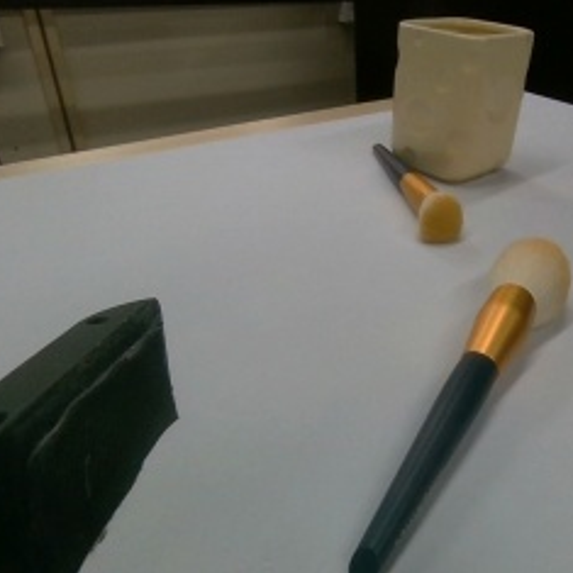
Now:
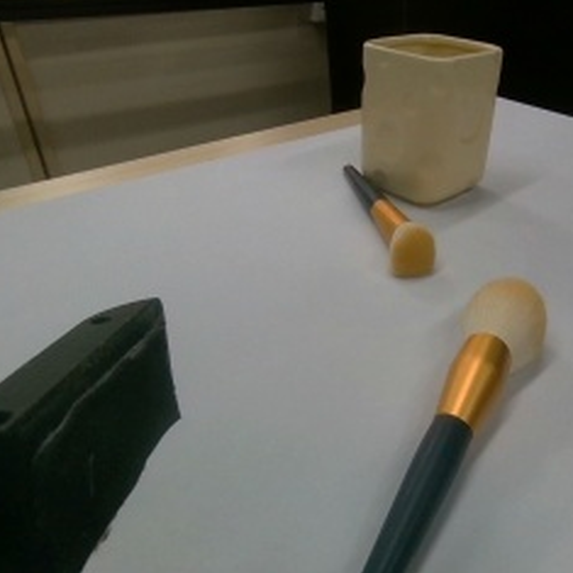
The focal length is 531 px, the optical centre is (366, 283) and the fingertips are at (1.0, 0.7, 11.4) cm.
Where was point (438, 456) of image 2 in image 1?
[465, 388]
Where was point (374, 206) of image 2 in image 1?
[403, 178]
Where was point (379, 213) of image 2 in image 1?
[408, 185]
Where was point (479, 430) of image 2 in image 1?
[504, 370]
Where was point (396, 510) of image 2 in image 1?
[414, 451]
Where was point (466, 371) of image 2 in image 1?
[494, 316]
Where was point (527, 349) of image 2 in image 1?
[551, 305]
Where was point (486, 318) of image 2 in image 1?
[513, 271]
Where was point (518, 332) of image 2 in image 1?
[543, 286]
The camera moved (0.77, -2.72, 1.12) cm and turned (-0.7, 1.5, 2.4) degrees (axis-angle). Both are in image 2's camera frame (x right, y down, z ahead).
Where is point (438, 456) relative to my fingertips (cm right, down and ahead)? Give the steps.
In image 1: (465, 388)
Lens distortion: small
Corrected for the turn = (465, 388) rotated by (0.7, -1.5, -2.4) degrees = (455, 377)
Parallax in y = 377 - 456 = -79 px
Pixels from centre = 377 - 283 = 94 px
Depth = (focal length * move down - pixels from centre * move ahead) / parallax = (531 * (-2.72) - 94 * 1.12) / (-79) = (-1444.32 - 105.28) / (-79) = -1549.6 / (-79) = 19.6 cm
Right of the camera = (x - centre x) * depth / focal length = (438 - 366) * 19.6 / 531 = 2.7 cm
Down from the camera = (y - centre y) * depth / focal length = (456 - 283) * 19.6 / 531 = 6.4 cm
Offset = (right, down, depth) - fingertips = (2.7, 6.4, 19.6) - (1.0, 0.7, 11.4) = (1.7, 5.7, 8.2) cm
If I closed now, would that point be between the fingertips? no
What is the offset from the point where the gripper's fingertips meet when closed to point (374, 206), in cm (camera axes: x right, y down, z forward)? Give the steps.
In image 1: (403, 178)
Lens distortion: small
Corrected for the turn = (403, 178) rotated by (0.7, -1.5, -2.4) degrees = (385, 170)
Parallax in y = 170 - 206 = -36 px
Pixels from centre = 170 - 283 = -113 px
Depth = (focal length * move down - pixels from centre * move ahead) / parallax = (531 * (-2.72) - (-113) * 1.12) / (-36) = (-1444.32 - (-126.56)) / (-36) = -1317.76 / (-36) = 36.6 cm
Right of the camera = (x - centre x) * depth / focal length = (374 - 366) * 36.6 / 531 = 0.6 cm
Down from the camera = (y - centre y) * depth / focal length = (206 - 283) * 36.6 / 531 = -5.3 cm
Offset = (right, down, depth) - fingertips = (0.6, -5.3, 36.6) - (1.0, 0.7, 11.4) = (-0.4, -6.0, 25.2) cm
If I closed now, would that point be between the fingertips? no
